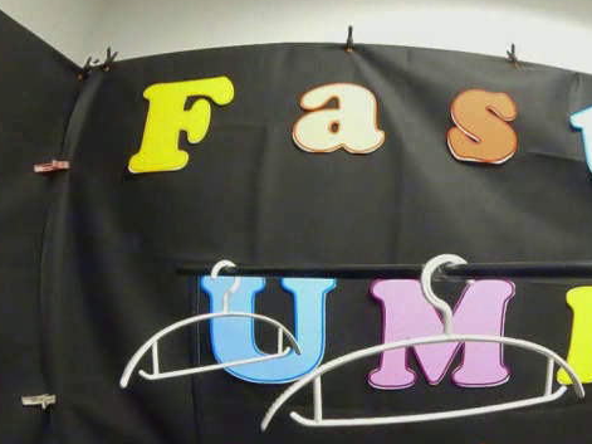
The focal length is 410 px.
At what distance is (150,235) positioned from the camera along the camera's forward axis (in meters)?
1.022

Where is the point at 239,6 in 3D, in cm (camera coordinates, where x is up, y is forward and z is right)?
(86.0, 121.9, -23.1)

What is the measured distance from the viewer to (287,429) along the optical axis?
2.812ft

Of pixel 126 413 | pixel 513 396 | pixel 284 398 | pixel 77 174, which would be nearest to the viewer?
pixel 284 398

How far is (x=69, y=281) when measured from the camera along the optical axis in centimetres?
99.8

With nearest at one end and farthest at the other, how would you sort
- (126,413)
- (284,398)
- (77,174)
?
1. (284,398)
2. (126,413)
3. (77,174)

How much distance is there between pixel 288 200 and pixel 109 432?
2.923 ft

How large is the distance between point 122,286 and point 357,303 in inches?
24.51

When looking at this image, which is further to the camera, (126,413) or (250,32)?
(250,32)

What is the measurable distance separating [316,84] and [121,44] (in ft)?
2.553

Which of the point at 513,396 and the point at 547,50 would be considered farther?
the point at 547,50

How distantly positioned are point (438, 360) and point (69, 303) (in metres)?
0.995

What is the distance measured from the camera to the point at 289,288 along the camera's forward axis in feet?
3.082

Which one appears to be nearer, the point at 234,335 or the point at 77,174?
the point at 234,335

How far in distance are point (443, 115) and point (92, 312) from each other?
112.9cm

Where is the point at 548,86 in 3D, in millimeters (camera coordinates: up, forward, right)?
(495, 967, 722)

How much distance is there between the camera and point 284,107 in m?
1.073

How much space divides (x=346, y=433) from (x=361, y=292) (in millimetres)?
399

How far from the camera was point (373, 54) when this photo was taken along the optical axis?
1.085 m

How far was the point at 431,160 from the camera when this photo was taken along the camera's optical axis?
983 millimetres

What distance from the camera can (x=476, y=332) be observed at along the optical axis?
2.765 feet

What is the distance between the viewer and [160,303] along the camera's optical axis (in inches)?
38.66

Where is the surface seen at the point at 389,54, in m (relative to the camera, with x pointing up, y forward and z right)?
(0.572, 1.077, 0.251)
